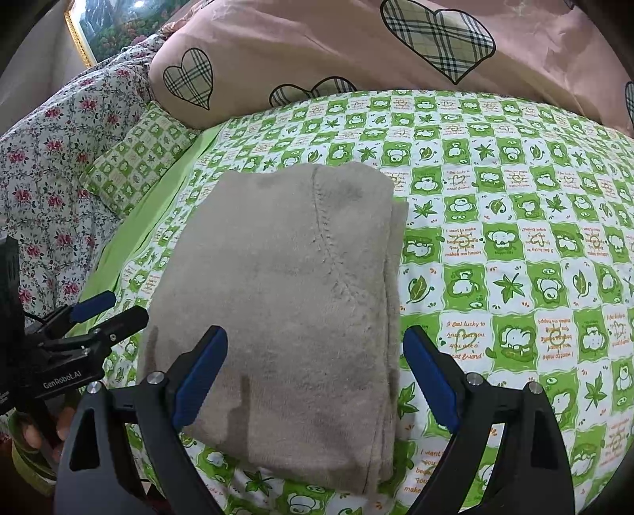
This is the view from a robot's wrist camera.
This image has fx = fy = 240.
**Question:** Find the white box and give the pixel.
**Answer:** no white box in view

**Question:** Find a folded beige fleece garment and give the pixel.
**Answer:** column 285, row 313

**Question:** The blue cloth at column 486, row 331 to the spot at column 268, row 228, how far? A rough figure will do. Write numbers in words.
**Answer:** not visible

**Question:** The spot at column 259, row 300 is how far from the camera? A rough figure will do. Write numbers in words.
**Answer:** six inches

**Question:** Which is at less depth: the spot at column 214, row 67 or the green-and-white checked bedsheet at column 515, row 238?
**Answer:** the green-and-white checked bedsheet at column 515, row 238

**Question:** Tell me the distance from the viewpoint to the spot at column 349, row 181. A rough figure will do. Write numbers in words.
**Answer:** eight inches

